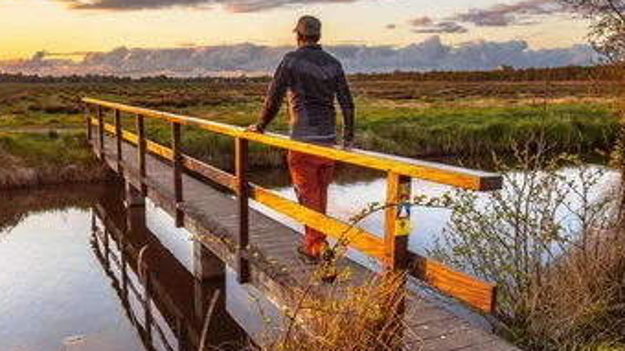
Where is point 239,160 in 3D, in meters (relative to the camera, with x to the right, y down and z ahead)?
(-0.64, -0.13, 4.78)

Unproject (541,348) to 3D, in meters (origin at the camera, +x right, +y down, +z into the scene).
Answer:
(1.63, 1.26, 4.22)

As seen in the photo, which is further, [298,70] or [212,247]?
[212,247]

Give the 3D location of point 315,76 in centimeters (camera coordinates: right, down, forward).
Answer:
(1, -78, 444)

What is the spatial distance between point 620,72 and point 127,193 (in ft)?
33.2

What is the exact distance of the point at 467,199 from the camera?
5.72 metres

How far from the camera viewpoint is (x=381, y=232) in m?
10.2

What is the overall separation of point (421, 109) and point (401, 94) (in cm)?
2741

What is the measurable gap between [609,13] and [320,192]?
413 inches

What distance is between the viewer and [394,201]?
2.94 m

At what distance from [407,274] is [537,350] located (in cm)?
179

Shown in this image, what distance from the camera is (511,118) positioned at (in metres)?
24.7

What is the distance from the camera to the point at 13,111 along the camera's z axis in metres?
29.3

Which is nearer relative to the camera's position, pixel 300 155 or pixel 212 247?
pixel 300 155

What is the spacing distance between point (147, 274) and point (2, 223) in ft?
14.6

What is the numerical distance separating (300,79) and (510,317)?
8.41ft

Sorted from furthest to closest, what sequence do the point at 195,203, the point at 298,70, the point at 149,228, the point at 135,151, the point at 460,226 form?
the point at 135,151 → the point at 149,228 → the point at 195,203 → the point at 460,226 → the point at 298,70

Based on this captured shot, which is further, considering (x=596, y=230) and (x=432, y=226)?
(x=432, y=226)

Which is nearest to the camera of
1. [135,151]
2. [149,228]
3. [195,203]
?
[195,203]

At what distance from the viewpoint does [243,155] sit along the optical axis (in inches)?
188

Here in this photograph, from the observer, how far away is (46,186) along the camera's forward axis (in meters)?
13.3

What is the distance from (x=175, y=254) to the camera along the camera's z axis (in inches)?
346

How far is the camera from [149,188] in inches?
326
